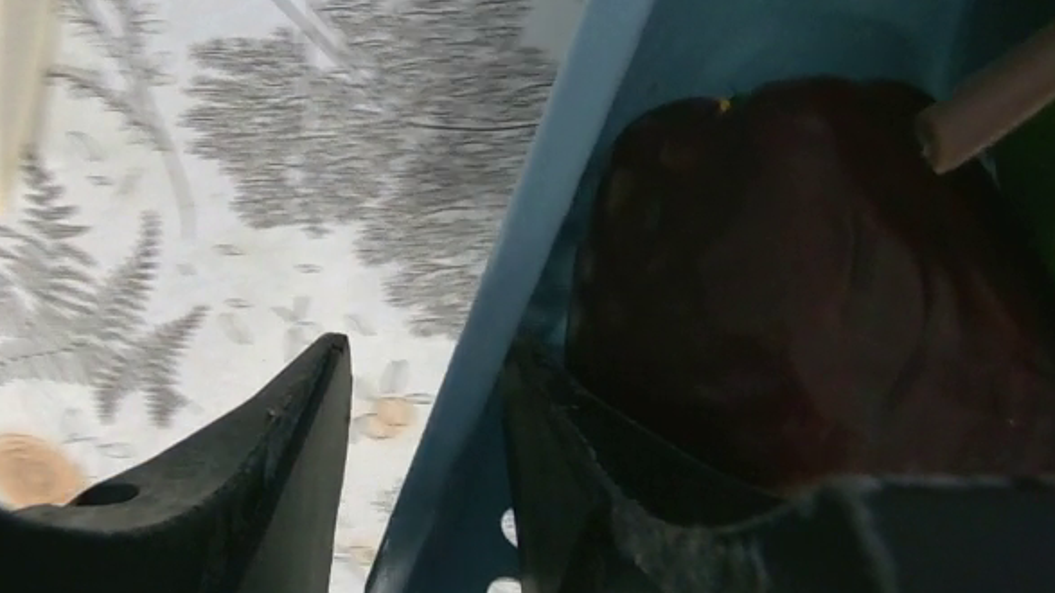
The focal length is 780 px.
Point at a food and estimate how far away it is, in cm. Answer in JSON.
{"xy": [820, 324], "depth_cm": 10.5}
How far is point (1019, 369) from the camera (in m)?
0.107
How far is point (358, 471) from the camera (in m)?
0.222
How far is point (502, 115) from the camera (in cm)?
16.6
